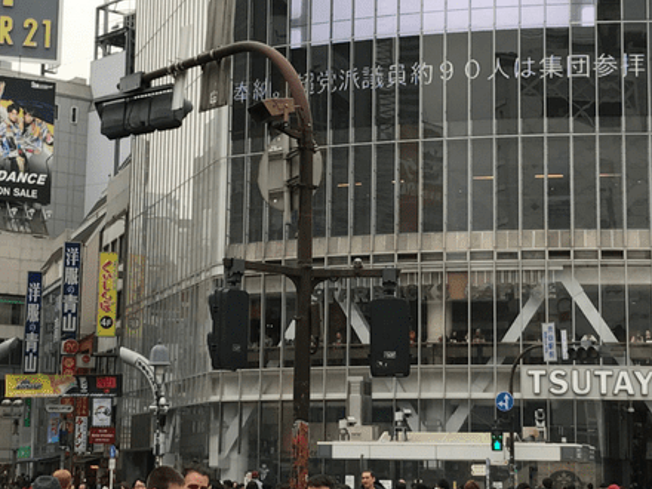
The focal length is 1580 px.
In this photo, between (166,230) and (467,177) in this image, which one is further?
(166,230)

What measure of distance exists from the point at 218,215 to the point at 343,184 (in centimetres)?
547

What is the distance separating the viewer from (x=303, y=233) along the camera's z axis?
566 inches

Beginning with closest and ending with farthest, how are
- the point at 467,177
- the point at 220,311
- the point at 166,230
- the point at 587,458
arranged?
the point at 220,311
the point at 587,458
the point at 467,177
the point at 166,230

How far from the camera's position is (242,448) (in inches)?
2294

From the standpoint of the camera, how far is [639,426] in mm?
54196

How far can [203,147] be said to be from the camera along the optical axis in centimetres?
6268

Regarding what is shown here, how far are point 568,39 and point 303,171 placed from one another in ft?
142

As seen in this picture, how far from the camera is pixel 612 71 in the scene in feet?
184

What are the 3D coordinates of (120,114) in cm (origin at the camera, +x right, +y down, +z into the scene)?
(-201, -127, 1558)

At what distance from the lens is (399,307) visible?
14992 mm

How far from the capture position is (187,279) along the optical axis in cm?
6334

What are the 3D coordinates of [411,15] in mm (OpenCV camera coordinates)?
(3117, -8372, 57626)

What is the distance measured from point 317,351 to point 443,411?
212 inches

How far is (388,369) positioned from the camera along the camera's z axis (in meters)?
15.0

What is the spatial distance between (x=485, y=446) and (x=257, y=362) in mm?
15864

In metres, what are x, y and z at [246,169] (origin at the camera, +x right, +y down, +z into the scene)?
(-2.99, -2.83, 59.94)

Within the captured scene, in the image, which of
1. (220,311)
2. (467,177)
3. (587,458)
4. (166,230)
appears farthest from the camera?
(166,230)

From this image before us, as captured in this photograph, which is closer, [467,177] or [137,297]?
[467,177]

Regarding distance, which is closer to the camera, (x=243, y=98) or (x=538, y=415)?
(x=538, y=415)

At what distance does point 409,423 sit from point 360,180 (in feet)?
30.3

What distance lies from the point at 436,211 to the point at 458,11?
7343mm

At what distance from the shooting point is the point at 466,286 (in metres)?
55.8
